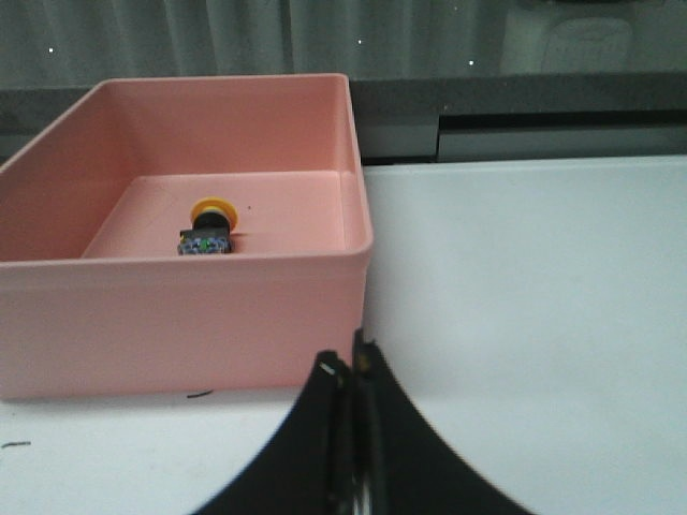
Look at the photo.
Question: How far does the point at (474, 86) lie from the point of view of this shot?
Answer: It's roughly 547 mm from the lens.

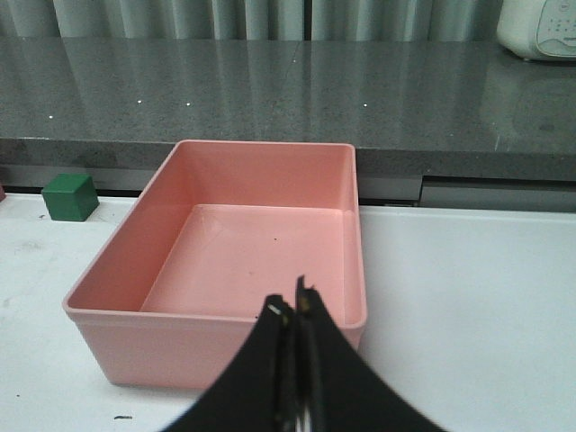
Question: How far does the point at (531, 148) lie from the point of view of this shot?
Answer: It's roughly 594 mm from the lens.

